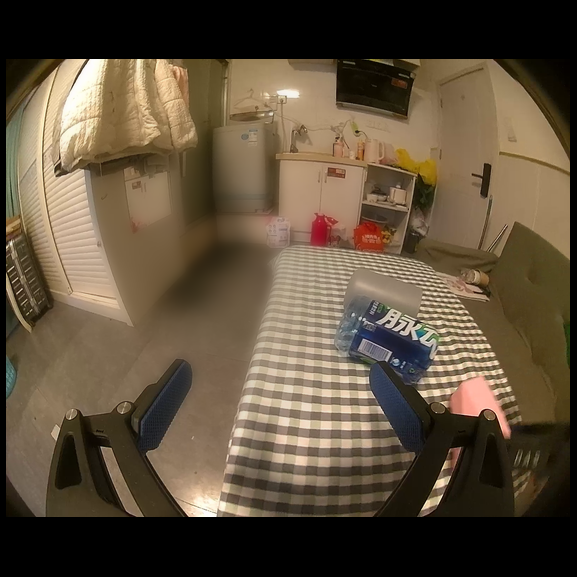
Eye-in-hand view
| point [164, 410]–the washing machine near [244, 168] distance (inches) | 71.7 |
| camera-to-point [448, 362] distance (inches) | 8.9 |
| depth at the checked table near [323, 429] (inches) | 6.9 |
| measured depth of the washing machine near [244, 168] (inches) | 59.1 |
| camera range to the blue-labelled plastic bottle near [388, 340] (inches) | 7.6 |
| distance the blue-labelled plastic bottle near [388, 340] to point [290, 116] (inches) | 89.2 |
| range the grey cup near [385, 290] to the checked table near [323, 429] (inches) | 7.2 |
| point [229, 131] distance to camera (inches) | 51.6 |
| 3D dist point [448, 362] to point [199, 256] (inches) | 68.8 |
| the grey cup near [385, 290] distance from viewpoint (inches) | 10.0 |
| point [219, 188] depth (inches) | 64.1 |
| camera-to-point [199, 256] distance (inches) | 65.4 |
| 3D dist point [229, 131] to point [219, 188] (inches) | 20.2 |
